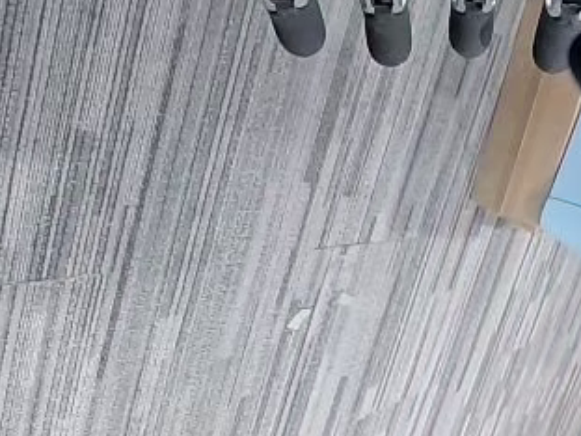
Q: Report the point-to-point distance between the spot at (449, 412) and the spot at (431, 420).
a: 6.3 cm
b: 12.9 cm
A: a
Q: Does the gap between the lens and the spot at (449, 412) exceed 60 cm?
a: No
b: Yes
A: b
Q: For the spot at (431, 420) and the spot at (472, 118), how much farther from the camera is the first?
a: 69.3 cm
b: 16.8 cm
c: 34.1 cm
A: c
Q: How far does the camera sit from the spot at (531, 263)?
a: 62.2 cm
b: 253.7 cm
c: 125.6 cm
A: c
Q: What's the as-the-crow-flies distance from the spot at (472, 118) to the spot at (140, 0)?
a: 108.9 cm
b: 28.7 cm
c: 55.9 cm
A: c
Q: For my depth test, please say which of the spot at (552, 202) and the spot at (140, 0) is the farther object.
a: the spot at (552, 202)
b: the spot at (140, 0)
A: a
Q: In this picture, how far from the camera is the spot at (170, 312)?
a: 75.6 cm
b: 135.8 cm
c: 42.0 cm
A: a
